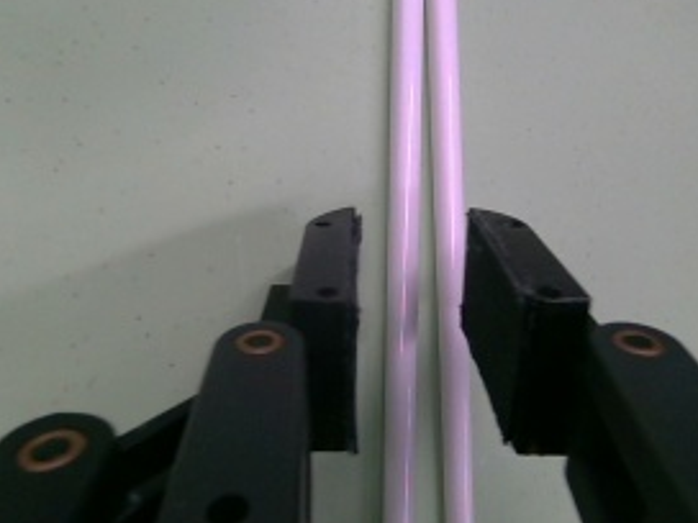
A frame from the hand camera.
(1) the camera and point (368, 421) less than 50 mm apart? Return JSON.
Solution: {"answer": false}
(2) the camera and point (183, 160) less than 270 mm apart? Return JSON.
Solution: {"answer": true}
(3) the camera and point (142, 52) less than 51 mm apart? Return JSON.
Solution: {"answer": false}
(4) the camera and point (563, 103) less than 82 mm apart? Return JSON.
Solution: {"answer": false}
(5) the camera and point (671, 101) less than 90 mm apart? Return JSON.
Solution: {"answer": false}
